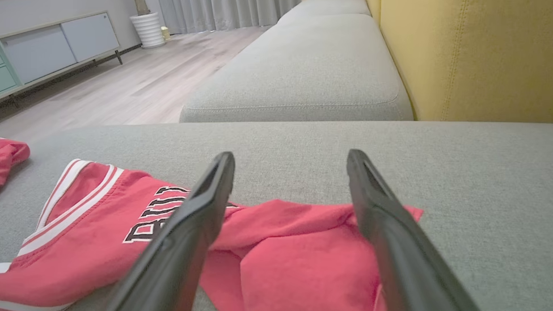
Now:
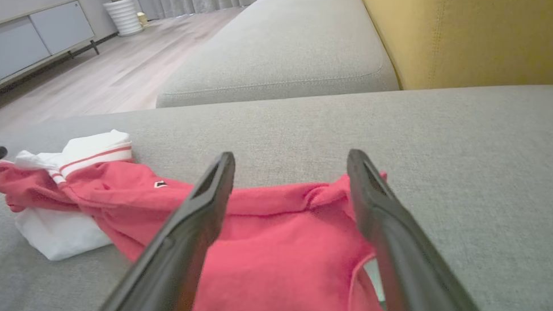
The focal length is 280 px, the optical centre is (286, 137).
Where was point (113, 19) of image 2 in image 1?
[138, 31]
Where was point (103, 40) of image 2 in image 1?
[127, 50]
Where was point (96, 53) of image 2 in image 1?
[119, 63]
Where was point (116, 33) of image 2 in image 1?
[140, 44]
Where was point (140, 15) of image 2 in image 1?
[163, 29]
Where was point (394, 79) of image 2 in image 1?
[409, 108]
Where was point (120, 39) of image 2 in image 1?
[143, 51]
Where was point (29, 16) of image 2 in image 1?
[60, 24]
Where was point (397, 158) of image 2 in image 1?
[411, 186]
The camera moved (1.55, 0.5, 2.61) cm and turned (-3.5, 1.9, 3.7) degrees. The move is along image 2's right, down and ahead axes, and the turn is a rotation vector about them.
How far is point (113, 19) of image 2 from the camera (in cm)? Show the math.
Match in image 1: (138, 31)
Lens distortion: small
Without the rotation = (138, 31) rotated by (3.5, -1.9, -3.7) degrees = (115, 19)
Shift in x = 115 - 113 = 2 px, too small to triangulate
Depth ≈ 312.2 cm
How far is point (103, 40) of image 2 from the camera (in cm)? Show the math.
Match in image 1: (127, 50)
Lens distortion: small
Without the rotation = (127, 50) rotated by (3.5, -1.9, -3.7) degrees = (105, 40)
Shift in x = 105 - 103 = 2 px, too small to triangulate
Depth ≈ 309.2 cm
